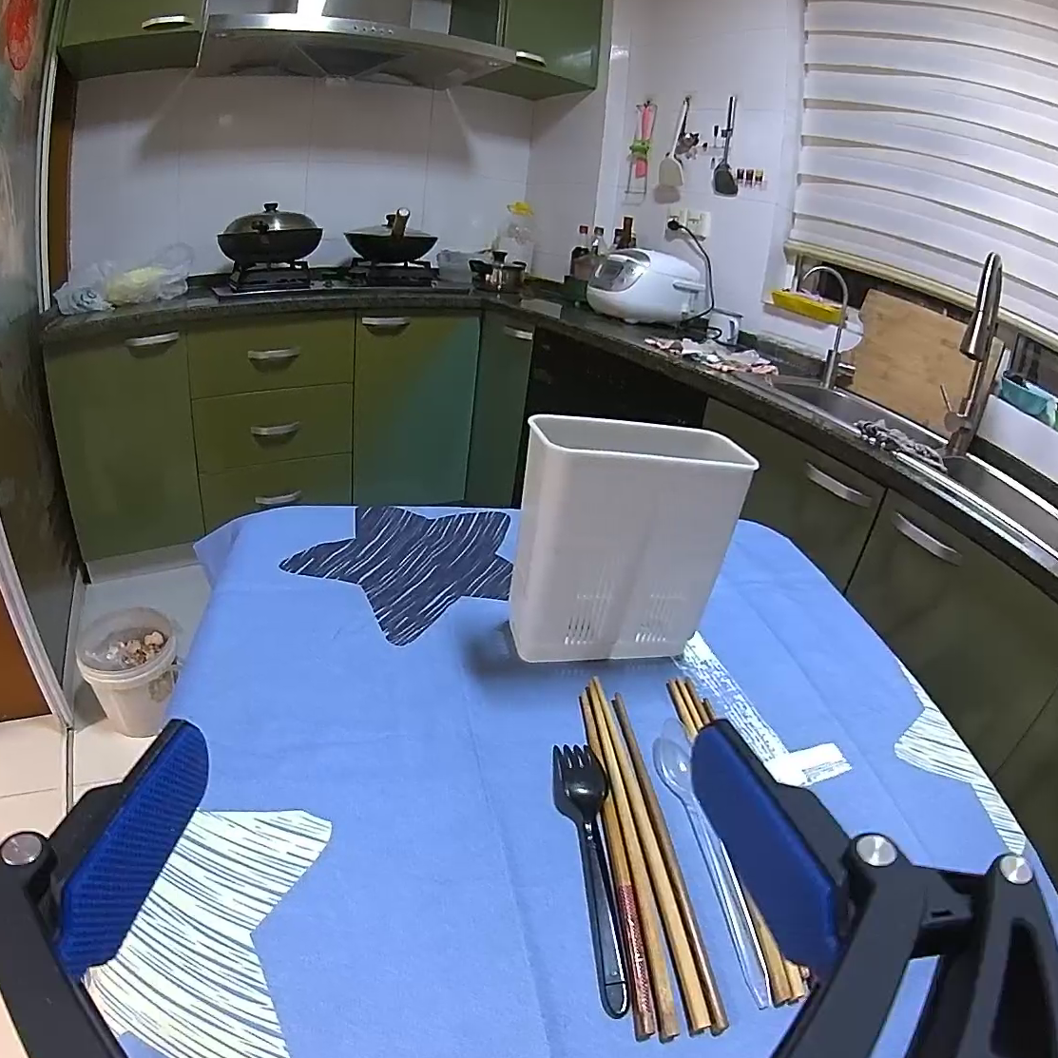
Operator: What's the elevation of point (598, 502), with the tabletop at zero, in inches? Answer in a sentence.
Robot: Its height is 5.0 in.
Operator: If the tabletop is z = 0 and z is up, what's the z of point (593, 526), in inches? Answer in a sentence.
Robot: It's 4.4 in up.
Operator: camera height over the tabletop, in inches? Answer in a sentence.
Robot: It's 10.5 in up.
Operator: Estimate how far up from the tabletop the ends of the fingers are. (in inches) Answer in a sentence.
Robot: The tips are 6.6 in up.
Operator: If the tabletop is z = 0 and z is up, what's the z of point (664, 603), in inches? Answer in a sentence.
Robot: It's 2.1 in up.
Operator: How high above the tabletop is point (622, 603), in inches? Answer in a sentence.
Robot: It's 2.1 in up.
